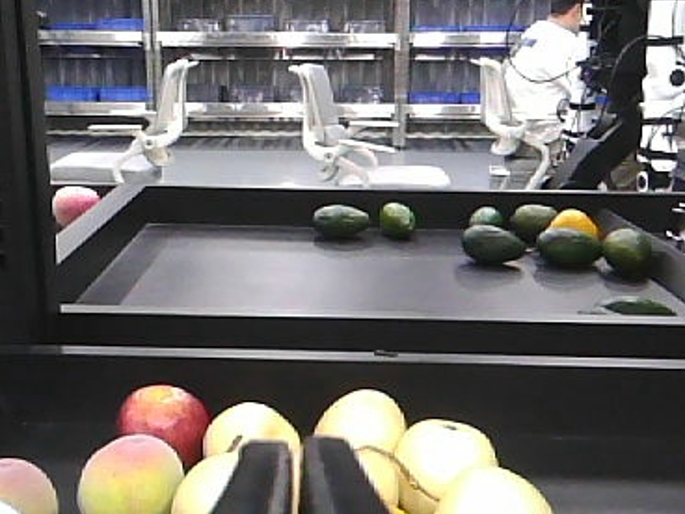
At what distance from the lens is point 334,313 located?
94.8 cm

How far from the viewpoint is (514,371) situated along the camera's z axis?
83.9 centimetres

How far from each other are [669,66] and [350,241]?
1.21m

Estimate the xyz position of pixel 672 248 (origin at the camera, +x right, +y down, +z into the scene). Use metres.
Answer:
(0.468, -0.011, 1.350)

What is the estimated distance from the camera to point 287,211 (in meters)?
1.62

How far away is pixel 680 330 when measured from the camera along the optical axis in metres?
0.94

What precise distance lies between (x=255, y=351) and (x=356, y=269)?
0.52 m

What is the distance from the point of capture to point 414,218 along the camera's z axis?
1560 mm

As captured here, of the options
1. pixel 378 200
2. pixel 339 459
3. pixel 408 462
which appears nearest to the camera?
pixel 339 459

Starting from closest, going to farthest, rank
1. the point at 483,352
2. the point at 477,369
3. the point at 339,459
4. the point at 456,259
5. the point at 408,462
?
the point at 339,459 < the point at 408,462 < the point at 477,369 < the point at 483,352 < the point at 456,259

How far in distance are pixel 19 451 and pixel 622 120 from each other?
2.04 metres

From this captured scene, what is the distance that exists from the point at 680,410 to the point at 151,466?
1.580ft

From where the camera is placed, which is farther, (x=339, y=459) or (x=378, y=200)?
(x=378, y=200)

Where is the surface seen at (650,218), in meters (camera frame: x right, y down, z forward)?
(0.524, -0.065, 1.619)

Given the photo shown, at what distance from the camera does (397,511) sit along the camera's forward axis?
0.62 m

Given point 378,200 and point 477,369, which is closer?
point 477,369

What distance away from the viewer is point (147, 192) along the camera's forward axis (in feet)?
5.27

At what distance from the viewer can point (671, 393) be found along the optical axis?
84.6 cm

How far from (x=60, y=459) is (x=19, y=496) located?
0.18m

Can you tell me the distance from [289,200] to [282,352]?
31.26 inches

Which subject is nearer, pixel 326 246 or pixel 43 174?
pixel 43 174

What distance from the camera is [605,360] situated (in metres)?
0.85

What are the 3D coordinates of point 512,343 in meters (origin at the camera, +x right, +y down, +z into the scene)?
(0.171, 0.088, 0.940)
